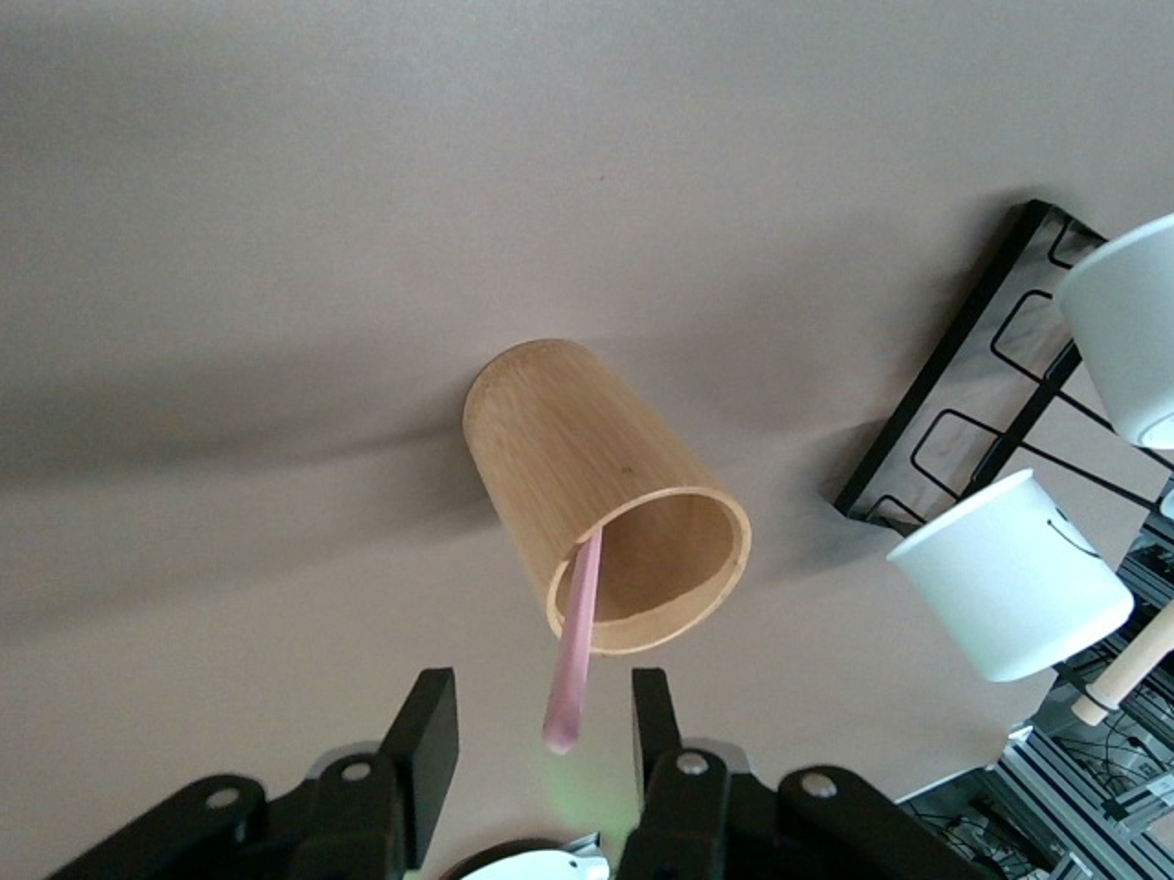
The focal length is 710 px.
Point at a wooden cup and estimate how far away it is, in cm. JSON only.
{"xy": [576, 459], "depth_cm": 25.8}
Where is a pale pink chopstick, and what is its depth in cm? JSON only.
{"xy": [569, 688], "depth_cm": 16.2}
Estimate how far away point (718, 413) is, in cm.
40.3
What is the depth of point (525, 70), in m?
0.27
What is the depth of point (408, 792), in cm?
12.1
